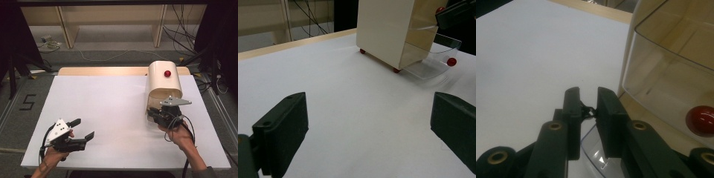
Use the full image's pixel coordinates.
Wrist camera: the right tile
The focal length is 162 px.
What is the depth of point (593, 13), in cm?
47.8
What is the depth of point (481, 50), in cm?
37.8
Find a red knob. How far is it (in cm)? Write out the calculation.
Position in the image: (706, 120)
Endpoints: (705, 105), (705, 136)
Size in pixels = 136 − 105 = 31 px
Real size ≈ 1.7 cm
Depth = focal length × real size / size in pixels = 162 × 1.7 / 31 = 8.9 cm
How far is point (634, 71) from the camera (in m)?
0.148
